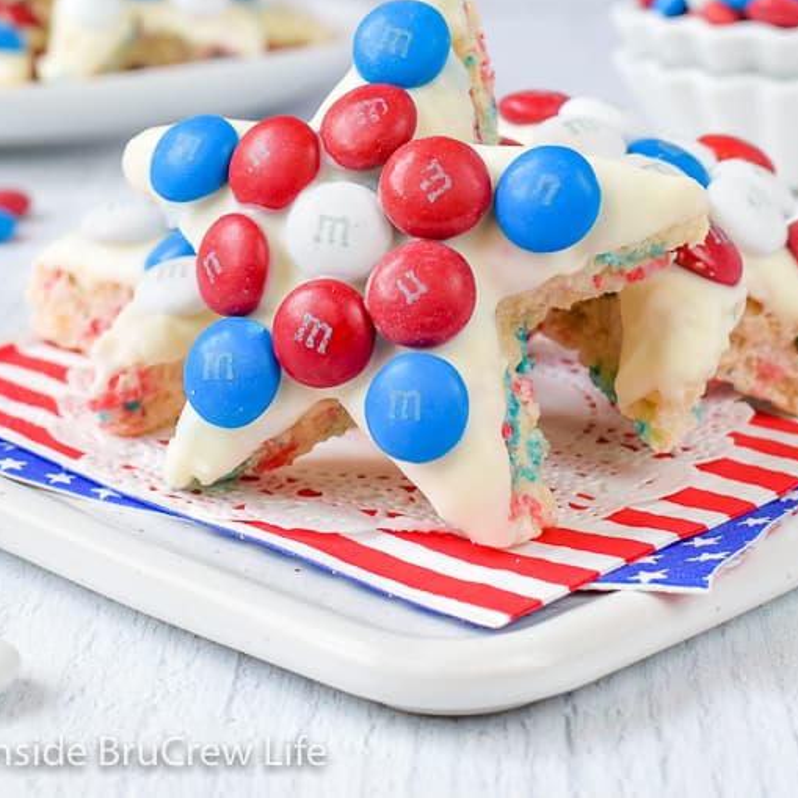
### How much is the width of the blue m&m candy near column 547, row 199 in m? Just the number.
0.013

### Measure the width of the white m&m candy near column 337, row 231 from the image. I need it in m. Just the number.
0.013

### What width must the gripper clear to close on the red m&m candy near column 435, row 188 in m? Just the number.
0.013

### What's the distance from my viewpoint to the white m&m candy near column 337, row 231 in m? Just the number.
0.351

